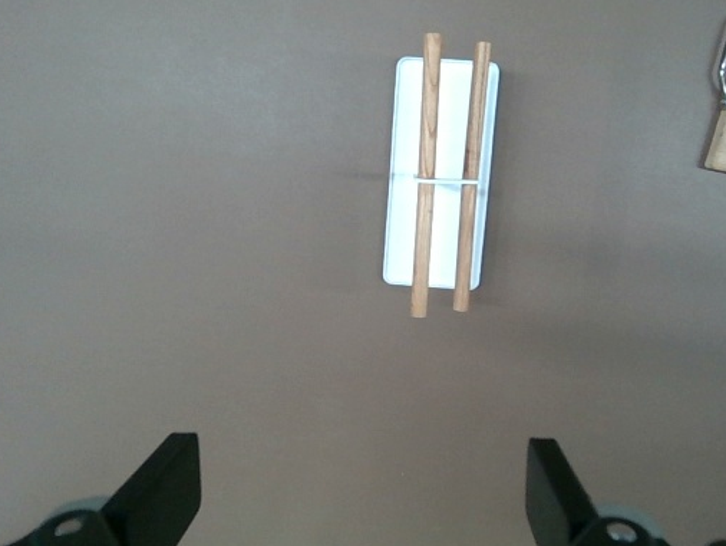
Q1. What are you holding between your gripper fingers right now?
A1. Nothing

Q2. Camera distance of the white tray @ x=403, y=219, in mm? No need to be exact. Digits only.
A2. 580

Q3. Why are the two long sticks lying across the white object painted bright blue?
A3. They aren't blue; they're wood-brown

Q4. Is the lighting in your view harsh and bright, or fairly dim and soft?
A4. Fairly dim and soft

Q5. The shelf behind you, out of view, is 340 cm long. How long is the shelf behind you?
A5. 340 cm

